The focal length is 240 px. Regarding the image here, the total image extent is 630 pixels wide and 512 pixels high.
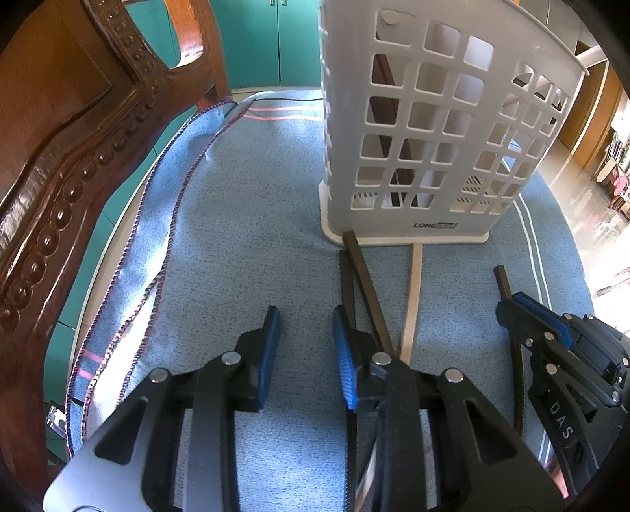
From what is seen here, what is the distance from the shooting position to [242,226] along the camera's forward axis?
5.86 inches

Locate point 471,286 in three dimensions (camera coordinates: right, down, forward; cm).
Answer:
(11.0, 2.1, 13.1)

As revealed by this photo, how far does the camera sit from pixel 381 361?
0.076 meters

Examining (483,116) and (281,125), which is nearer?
(483,116)

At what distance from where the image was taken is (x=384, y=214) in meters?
0.130

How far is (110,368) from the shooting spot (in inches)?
3.59

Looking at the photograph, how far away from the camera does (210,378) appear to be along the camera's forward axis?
0.067m

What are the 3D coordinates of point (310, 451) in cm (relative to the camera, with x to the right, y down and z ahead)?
(0.3, 9.4, 8.8)

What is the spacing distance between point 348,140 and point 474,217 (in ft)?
0.337

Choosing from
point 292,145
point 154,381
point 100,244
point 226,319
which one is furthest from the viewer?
point 100,244

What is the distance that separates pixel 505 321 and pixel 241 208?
190mm

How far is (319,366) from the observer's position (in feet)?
0.365

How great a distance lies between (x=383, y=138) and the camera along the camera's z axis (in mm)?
89

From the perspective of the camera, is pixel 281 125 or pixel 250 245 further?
pixel 281 125

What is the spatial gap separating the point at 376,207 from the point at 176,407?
130 mm

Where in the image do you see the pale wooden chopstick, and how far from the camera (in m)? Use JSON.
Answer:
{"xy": [414, 299], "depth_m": 0.126}

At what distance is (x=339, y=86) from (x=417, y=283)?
11.1 centimetres

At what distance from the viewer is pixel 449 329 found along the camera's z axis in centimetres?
11.8
